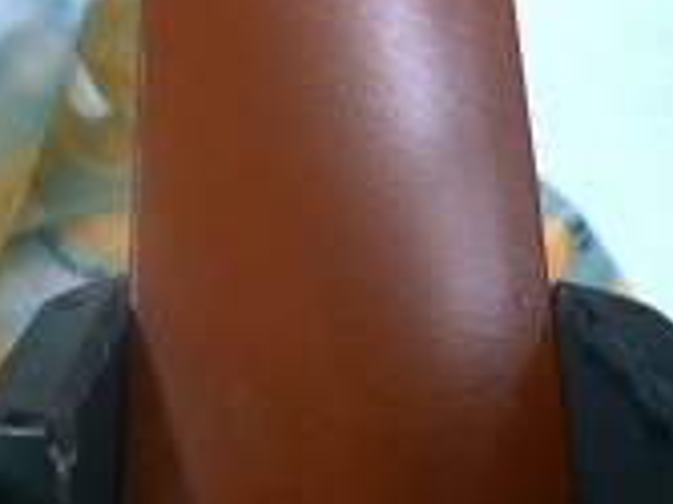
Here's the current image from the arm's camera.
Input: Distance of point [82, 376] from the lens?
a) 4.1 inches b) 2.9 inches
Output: b
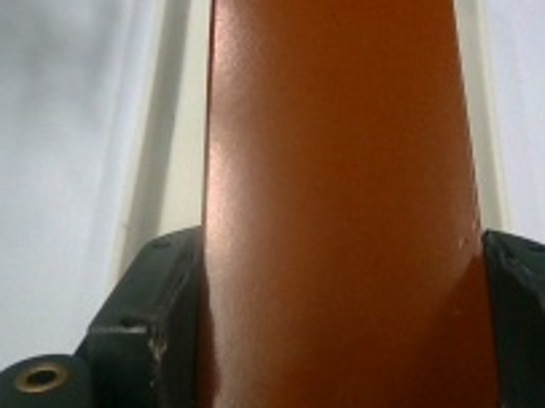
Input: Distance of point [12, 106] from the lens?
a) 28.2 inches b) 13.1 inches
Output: b
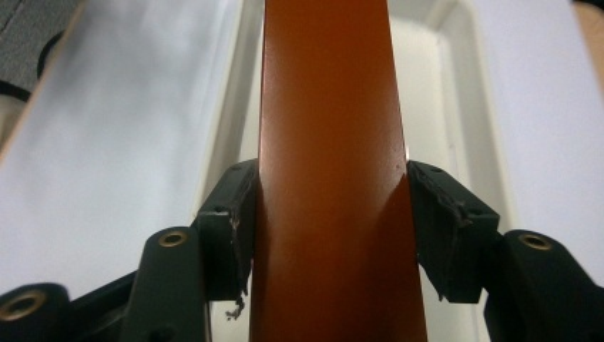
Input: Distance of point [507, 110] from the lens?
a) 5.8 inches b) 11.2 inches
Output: b
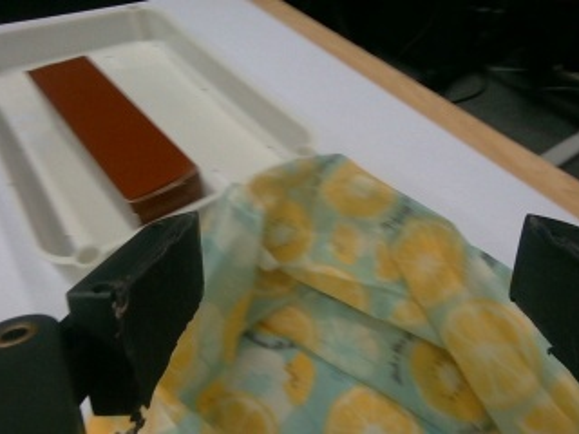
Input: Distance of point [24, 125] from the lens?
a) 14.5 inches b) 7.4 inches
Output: a
